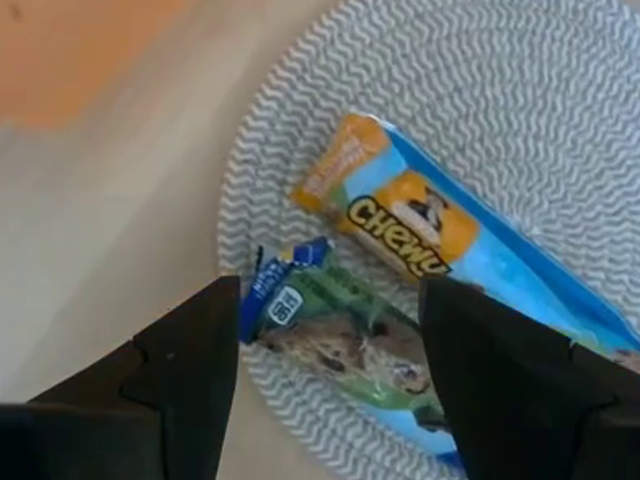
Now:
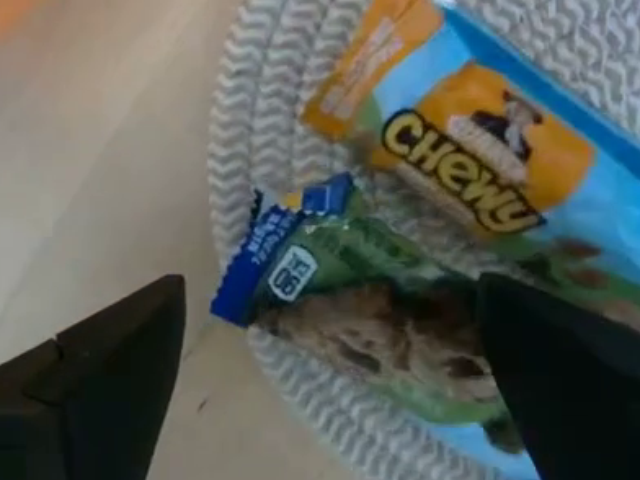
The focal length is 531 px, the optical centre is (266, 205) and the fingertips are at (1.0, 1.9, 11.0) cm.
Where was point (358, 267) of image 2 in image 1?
[330, 301]
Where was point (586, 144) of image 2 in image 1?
[474, 221]
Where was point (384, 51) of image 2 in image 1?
[351, 156]
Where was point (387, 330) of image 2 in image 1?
[349, 343]
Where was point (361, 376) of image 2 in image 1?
[331, 376]
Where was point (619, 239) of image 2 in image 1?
[493, 281]
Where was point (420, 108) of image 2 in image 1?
[374, 195]
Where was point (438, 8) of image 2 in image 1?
[385, 132]
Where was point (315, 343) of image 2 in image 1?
[300, 353]
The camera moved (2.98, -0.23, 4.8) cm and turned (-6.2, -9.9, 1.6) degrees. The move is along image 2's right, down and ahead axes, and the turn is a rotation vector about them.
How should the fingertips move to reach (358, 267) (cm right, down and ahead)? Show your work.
Match in image 1: (330, 301)
Lens distortion: small
With the camera's turn undone = (330, 301) rotated by (6.2, 9.9, -1.6) degrees = (427, 242)
Disparity in x = 427 - 358 = 69 px
Pixels from centre = 427 - 266 = 161 px
Depth = (focal length × move right - pixels from centre × move ahead) / disparity = (531 × 2.98 - 161 × 4.8) / 69 = (1582.38 - 772.8) / 69 = 809.58 / 69 = 11.7 cm
Right of the camera = (x - centre x) × depth / focal length = (358 - 266) × 11.7 / 531 = 2.0 cm
Down from the camera = (y - centre y) × depth / focal length = (267 - 205) × 11.7 / 531 = 1.4 cm
Offset = (right, down, depth) - fingertips = (2.0, 1.4, 11.7) - (1.0, 1.9, 11.0) = (1.0, -0.5, 0.7) cm
Between the fingers? maybe
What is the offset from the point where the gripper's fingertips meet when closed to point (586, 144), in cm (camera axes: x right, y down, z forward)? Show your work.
Match in image 1: (474, 221)
Lens distortion: small, but the parallax is too slight for a reliable depth
Depth by eye ≈ 10.2 cm
Right of the camera = (x - centre x) × depth / focal length = (586 - 266) × 10.2 / 531 = 6.1 cm
Down from the camera = (y - centre y) × depth / focal length = (144 - 205) × 10.2 / 531 = -1.2 cm
Offset = (right, down, depth) - fingertips = (6.1, -1.2, 10.2) - (1.0, 1.9, 11.0) = (5.1, -3.1, -0.8) cm
Between the fingers? no
